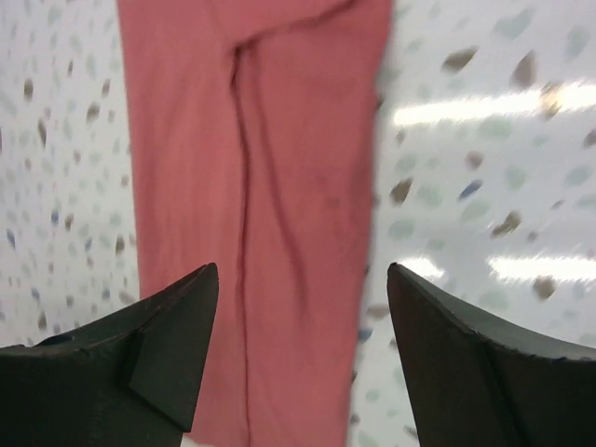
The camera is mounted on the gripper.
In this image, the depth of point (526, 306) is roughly 25.1 centimetres.
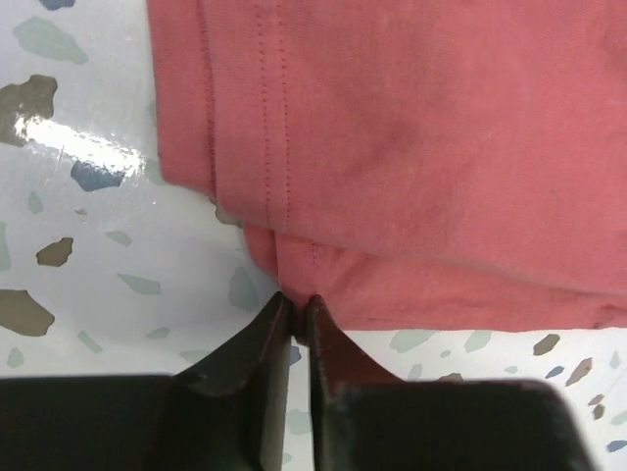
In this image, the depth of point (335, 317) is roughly 15.4 centimetres.
